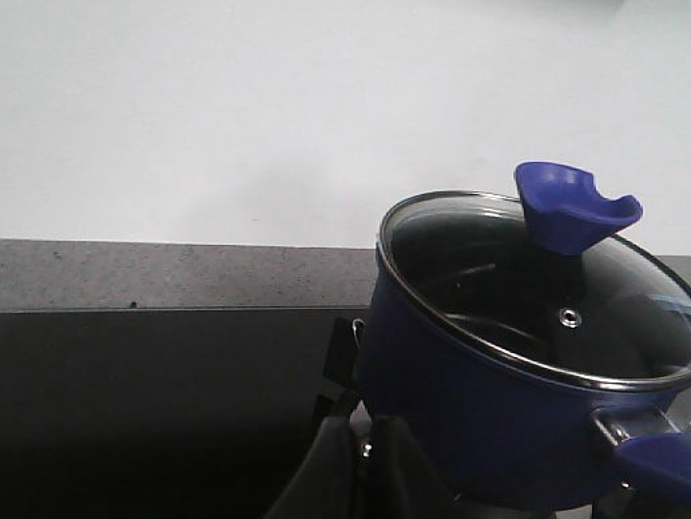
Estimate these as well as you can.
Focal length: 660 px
By my estimate, the blue dished knob at (568, 217) is 11.2 in from the camera.
The width of the blue dished knob at (568, 217) is 1.8 in.
